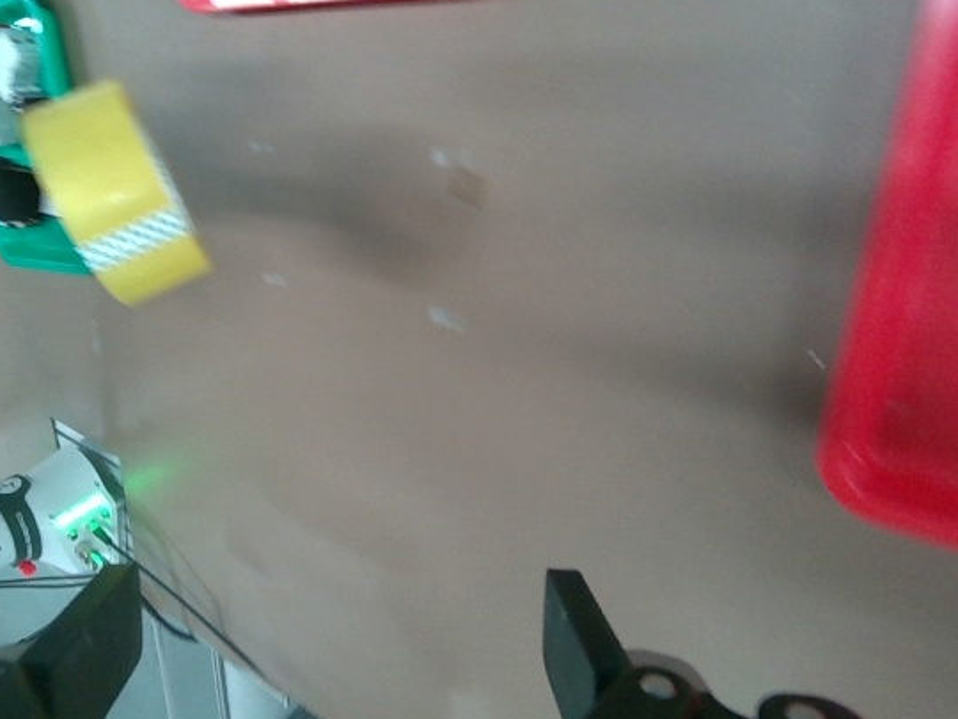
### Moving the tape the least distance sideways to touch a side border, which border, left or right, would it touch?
Left.

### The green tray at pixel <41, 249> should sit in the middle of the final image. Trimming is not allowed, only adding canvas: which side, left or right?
Left.

